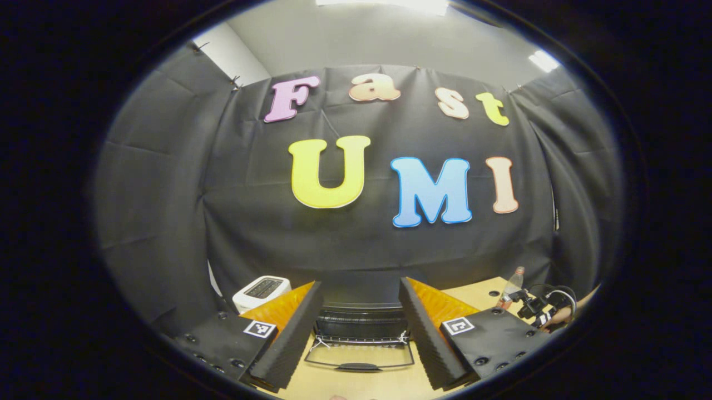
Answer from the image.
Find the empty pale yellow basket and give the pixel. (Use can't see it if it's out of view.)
can't see it
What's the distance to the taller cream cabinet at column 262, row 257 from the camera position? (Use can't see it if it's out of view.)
can't see it
